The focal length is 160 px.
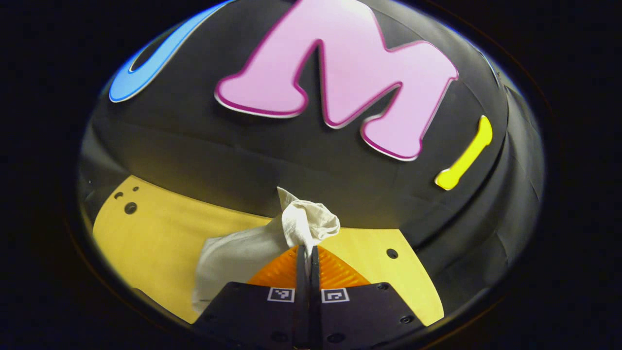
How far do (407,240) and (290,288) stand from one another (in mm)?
746

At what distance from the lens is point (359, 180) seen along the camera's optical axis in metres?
0.285

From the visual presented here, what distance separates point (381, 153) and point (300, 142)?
0.452 ft

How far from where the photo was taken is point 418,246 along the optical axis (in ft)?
1.951

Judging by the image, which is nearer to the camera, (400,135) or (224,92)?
(224,92)

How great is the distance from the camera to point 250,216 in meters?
0.393

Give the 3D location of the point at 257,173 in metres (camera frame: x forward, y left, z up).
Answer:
(0.254, 0.092, 0.009)

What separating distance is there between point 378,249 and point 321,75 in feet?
1.744

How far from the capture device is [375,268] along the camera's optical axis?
13.98 inches

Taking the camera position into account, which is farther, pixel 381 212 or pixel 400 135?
pixel 381 212

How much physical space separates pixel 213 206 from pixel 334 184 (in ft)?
1.118

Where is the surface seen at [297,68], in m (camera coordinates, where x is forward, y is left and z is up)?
(0.139, 0.016, 0.145)

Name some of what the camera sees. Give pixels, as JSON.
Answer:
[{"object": "off-white woven cotton trousers", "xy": [252, 250]}, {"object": "pale yellow wood-grain worktop", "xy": [160, 228]}]

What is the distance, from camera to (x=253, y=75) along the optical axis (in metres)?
0.138

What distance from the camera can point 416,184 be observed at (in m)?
0.310

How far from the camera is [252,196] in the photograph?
30.6 centimetres

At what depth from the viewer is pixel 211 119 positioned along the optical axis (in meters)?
0.173

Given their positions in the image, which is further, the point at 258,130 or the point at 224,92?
the point at 258,130
